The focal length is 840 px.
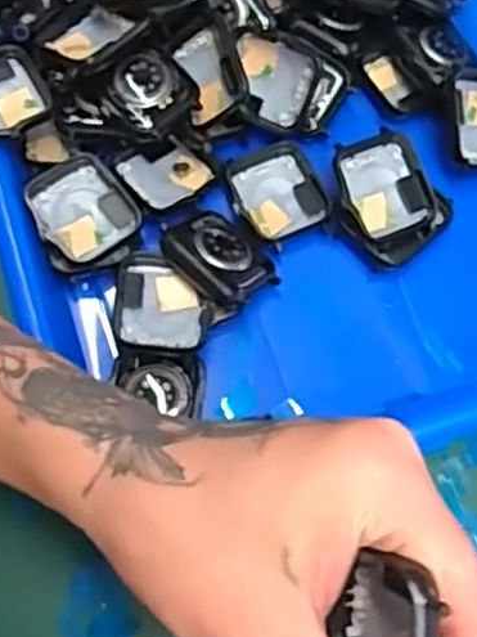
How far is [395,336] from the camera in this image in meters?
0.36

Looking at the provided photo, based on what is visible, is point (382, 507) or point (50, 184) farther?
point (50, 184)

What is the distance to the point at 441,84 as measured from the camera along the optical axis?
0.38 m

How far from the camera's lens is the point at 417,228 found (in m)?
0.36

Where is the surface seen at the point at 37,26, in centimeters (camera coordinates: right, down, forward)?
(-8.4, -12.2, 34.7)

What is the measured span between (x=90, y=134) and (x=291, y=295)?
110 mm

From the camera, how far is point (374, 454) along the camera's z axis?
0.20 metres

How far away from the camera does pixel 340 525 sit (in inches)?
7.93

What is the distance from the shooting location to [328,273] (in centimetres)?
36.2

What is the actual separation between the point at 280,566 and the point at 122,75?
0.22 meters

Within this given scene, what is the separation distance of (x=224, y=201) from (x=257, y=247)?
28 mm

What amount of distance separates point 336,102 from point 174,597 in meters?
0.24

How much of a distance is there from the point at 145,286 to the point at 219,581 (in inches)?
6.21

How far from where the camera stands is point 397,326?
0.36 m

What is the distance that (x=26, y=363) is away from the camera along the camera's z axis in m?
0.25

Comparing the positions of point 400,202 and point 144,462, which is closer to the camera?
point 144,462

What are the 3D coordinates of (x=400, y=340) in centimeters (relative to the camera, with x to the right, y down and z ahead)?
(6.8, 0.9, 35.7)

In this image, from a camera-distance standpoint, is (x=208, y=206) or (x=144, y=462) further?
(x=208, y=206)

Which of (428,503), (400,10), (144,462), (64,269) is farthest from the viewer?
(400,10)

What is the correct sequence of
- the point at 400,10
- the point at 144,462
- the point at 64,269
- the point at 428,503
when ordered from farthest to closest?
the point at 400,10
the point at 64,269
the point at 144,462
the point at 428,503

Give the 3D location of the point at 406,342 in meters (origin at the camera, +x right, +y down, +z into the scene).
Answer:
(0.071, 0.010, 0.356)

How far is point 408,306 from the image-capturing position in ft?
1.18

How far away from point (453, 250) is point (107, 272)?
0.15m
